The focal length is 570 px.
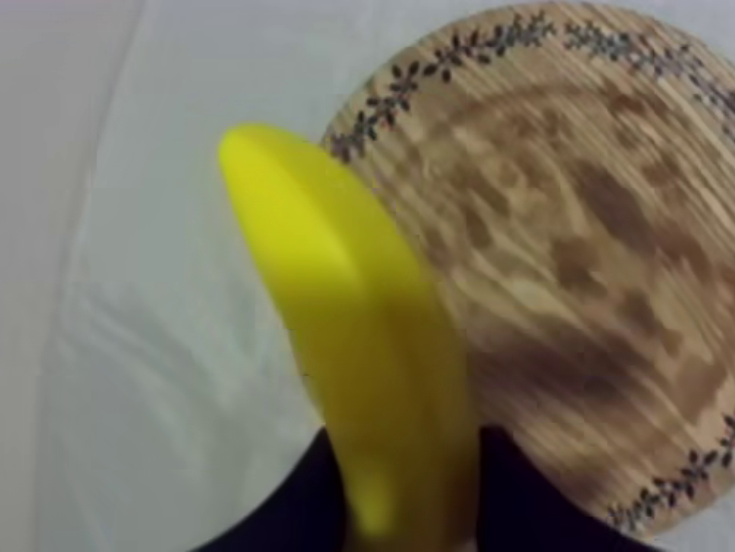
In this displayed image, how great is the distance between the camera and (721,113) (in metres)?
0.259

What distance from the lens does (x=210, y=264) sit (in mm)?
403

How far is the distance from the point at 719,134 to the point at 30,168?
0.473 m

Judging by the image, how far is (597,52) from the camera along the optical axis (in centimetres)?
28.6

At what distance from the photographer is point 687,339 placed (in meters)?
0.281

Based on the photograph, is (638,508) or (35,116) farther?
(35,116)

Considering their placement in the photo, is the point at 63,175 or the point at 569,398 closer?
the point at 569,398

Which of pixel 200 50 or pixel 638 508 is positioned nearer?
pixel 638 508

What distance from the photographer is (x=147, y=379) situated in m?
0.433

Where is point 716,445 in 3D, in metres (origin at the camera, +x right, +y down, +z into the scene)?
(0.204, 0.100, 0.276)

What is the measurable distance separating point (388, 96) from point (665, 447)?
0.269m

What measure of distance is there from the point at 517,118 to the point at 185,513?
15.49 inches

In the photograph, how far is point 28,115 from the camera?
36.9 centimetres

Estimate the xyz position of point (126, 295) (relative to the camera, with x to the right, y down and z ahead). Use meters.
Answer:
(-0.197, 0.016, 0.437)

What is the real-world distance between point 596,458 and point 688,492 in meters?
0.065

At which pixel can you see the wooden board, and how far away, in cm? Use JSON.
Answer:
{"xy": [609, 264], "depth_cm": 29.6}

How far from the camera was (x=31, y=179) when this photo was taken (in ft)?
1.263

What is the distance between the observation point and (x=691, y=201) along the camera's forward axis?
27.3 cm
